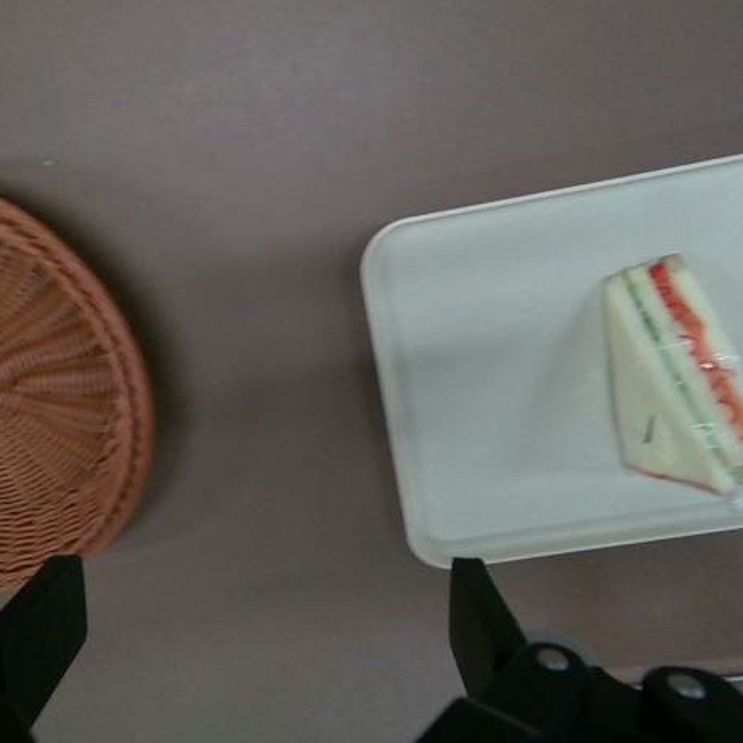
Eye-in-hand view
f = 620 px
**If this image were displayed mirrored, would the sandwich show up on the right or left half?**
Left

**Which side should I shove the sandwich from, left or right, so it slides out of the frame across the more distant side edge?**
Right

